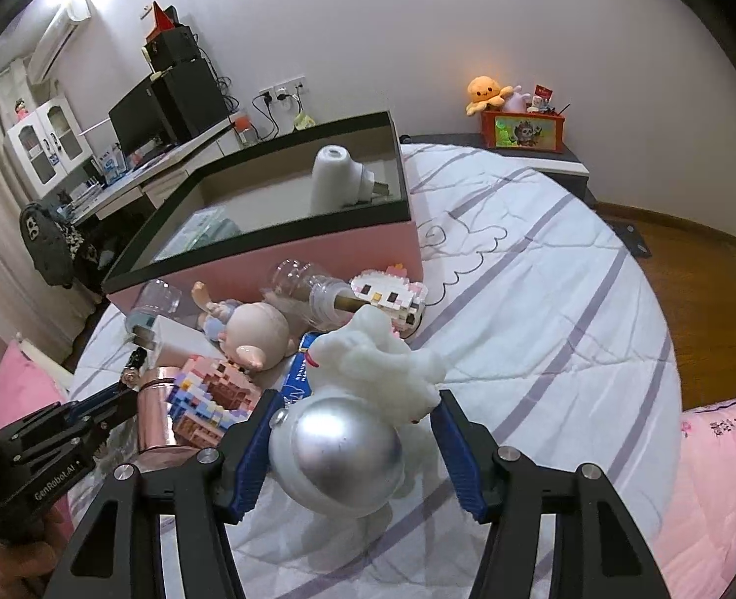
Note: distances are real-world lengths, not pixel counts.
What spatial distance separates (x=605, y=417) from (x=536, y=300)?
0.080 metres

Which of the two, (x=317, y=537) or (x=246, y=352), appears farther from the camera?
(x=246, y=352)

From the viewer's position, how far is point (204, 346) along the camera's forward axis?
6.79 inches

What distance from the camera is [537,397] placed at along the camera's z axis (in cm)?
12.4

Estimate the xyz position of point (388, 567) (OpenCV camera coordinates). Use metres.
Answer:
(0.010, 0.109, 0.089)

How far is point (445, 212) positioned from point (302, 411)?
200 mm

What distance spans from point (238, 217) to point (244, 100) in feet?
4.348

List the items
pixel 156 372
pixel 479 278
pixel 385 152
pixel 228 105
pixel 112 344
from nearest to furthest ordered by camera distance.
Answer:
pixel 156 372
pixel 479 278
pixel 112 344
pixel 385 152
pixel 228 105

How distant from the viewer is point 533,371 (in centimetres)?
13.4

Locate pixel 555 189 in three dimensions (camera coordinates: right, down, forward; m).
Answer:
(0.177, -0.106, 0.235)

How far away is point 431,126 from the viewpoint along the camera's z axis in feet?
3.871

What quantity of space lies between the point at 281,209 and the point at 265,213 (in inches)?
0.77

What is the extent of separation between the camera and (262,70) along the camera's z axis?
3.474ft

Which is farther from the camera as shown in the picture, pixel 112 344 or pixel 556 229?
pixel 112 344

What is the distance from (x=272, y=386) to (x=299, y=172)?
28.9cm

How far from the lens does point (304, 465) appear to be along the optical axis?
0.079 metres

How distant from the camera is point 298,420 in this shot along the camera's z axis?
86 mm

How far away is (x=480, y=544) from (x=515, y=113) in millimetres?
1216

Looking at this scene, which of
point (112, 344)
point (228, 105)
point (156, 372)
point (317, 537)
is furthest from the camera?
point (228, 105)

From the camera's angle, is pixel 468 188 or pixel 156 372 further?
pixel 468 188

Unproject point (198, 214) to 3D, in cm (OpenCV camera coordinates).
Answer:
(-17.7, -9.3, 27.8)

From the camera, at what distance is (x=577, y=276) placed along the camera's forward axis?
16.5cm

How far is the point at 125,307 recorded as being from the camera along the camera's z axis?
0.726 ft
